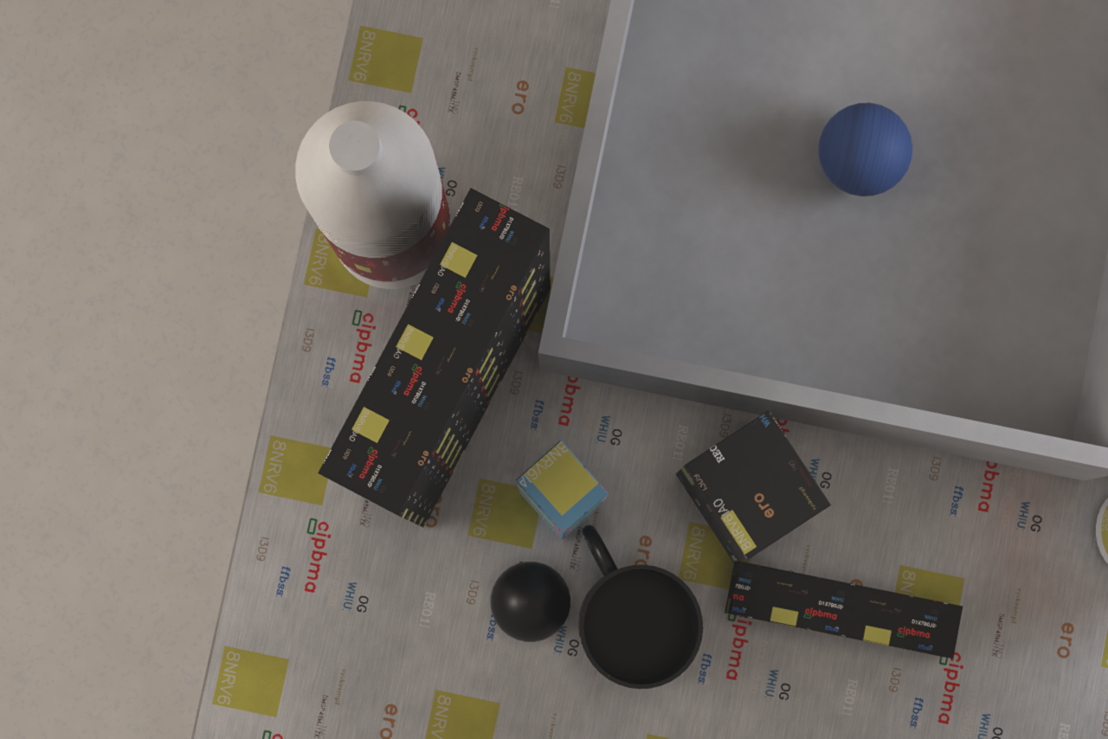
### Compute the depth of the bottle seen at [374, 192] in camera coordinates.
1.37 metres.

### Estimate how far the box seen at [752, 488] lies from the bottle seen at [374, 192] in the physical scene.
0.33 metres.

### What is the distance between the camera and the ball seen at [530, 601]?
1.56 metres.

### So how far away from us is the box seen at [752, 488] in this picture?
1.50 metres.

### How far off is the point at [608, 154] from whoever took this picture?
1.65 metres.

### What's the z-distance of the point at [489, 395] from the camera?
1.59 metres.

### distance from camera to the point at [687, 222]?
1.64 metres.

### is the camera less than 1 metre away from the point at [907, 408]
No.

